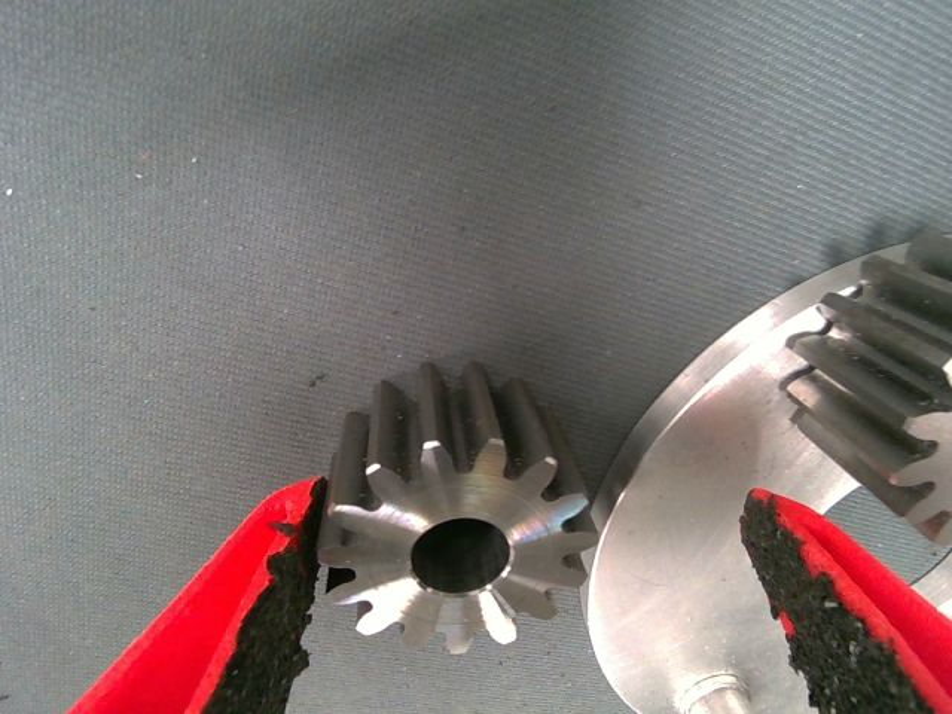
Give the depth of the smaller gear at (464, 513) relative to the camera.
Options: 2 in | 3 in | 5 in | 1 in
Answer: 3 in
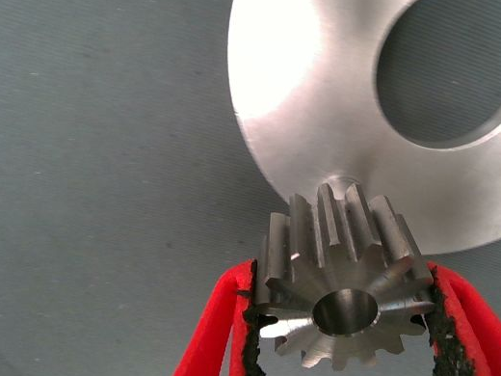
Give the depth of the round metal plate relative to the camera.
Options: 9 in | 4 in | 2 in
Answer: 4 in
